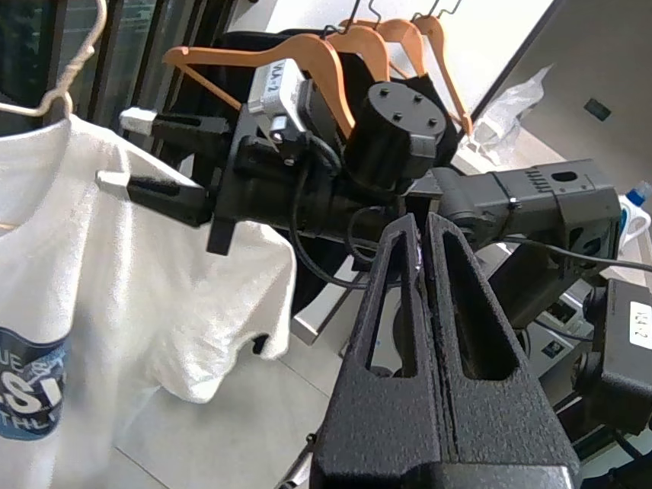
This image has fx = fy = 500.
Which is closer: pixel <309, 174>, pixel <28, 250>? -> pixel <309, 174>
In terms of depth, which comes first from the camera: pixel <71, 179> or pixel <331, 359>? -> pixel <71, 179>
How far do you reckon pixel <316, 398> is from pixel <79, 216>? -> 146.0 cm
Depth estimate for pixel <316, 398>, please. -> 177.5 cm
